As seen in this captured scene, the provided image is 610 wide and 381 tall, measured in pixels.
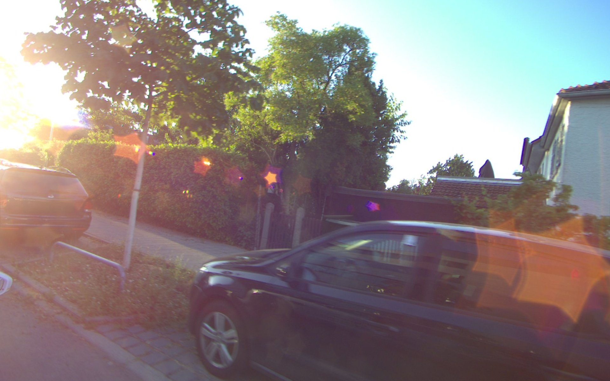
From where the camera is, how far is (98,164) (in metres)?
12.0

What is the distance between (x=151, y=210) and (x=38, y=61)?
6572mm

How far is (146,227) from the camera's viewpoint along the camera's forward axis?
392 inches

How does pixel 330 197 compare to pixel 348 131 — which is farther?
pixel 330 197

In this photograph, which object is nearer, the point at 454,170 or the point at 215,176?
the point at 215,176

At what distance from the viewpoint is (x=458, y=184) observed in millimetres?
15760

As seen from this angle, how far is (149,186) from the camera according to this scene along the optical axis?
10033 millimetres

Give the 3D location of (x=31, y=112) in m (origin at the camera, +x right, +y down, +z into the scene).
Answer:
(-9.46, -2.88, 10.80)

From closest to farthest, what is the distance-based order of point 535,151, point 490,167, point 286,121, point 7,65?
point 286,121, point 7,65, point 535,151, point 490,167

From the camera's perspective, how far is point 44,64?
381cm

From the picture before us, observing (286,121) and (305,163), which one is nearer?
(286,121)

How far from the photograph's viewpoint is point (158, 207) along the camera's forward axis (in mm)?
9960

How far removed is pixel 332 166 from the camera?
10.5 meters

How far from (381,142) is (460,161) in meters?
28.1

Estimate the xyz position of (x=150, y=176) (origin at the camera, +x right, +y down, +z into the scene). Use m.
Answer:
(-5.03, -0.70, 10.11)

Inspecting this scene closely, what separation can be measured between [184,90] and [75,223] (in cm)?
402

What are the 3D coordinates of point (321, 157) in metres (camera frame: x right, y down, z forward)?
(0.45, -1.20, 9.36)

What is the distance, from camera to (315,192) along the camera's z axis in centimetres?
1124

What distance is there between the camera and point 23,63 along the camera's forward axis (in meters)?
4.04

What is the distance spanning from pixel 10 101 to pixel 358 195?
11618 millimetres

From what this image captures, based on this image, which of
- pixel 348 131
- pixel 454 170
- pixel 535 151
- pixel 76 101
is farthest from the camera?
pixel 454 170

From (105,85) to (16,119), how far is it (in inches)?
367

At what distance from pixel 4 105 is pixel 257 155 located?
8.24m
